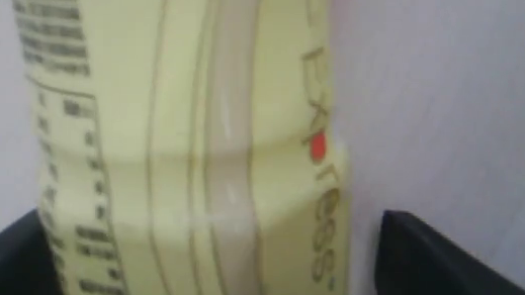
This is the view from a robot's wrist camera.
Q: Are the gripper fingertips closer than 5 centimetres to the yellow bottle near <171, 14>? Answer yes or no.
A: no
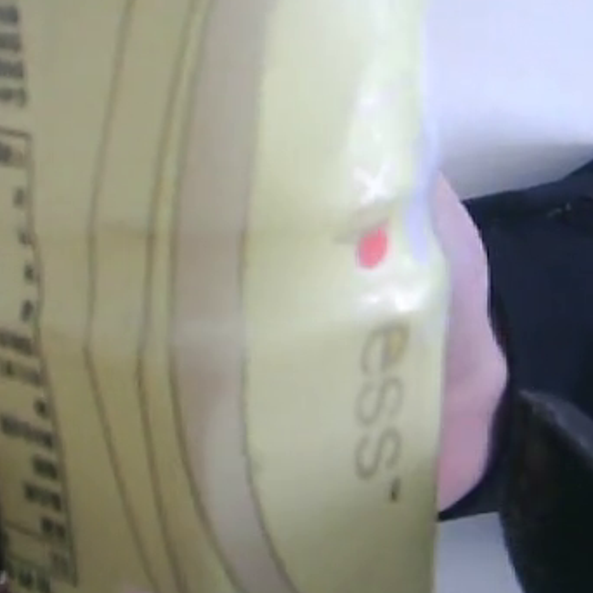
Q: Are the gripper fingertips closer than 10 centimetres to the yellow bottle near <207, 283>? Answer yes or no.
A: yes
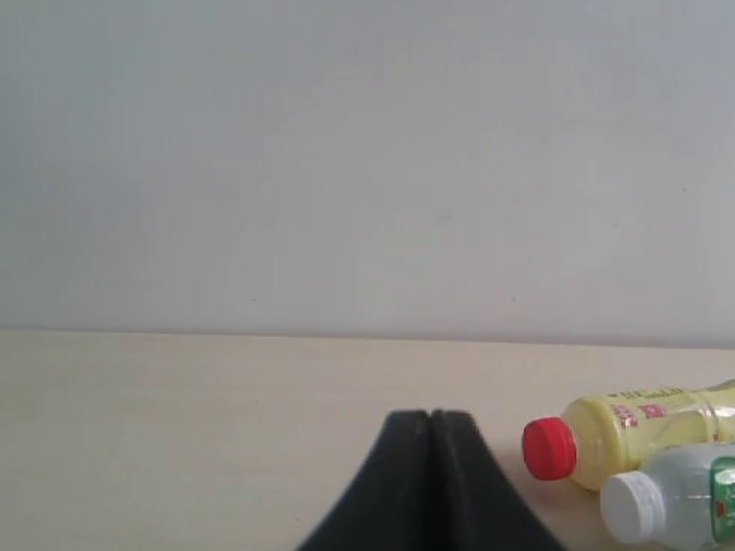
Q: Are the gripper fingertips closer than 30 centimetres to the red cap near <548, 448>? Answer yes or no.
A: no
